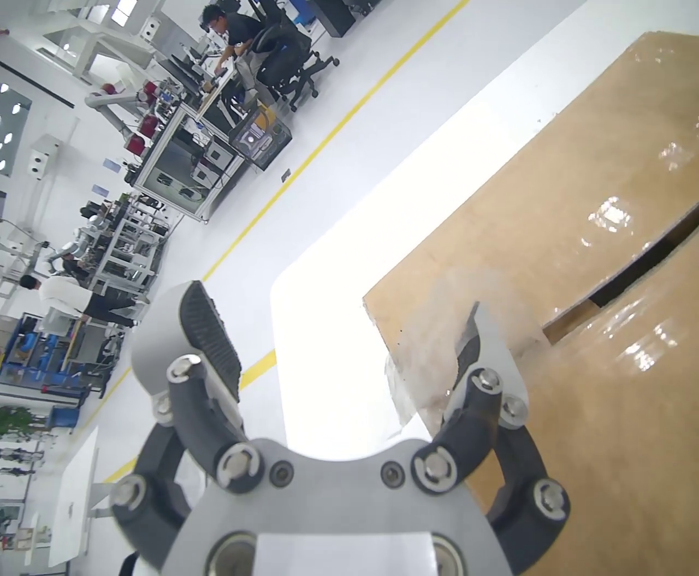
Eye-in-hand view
Operator: Report the depth value at the point at (96, 129). Roughly is fine. Tell me briefly.
Robot: Estimated at 4.4 m.
Operator: Tell me if the point at (302, 241) is farther away than the point at (254, 417). (yes/no)
Robot: yes
Operator: How far away does the point at (238, 312) sit from the point where this was shot? Roughly is fine. Tell me briefly.
Robot: Estimated at 2.0 m.
Operator: In this photo, does the point at (391, 48) lie less than 5 m from the point the shot was taken from? (yes/no)
Robot: yes
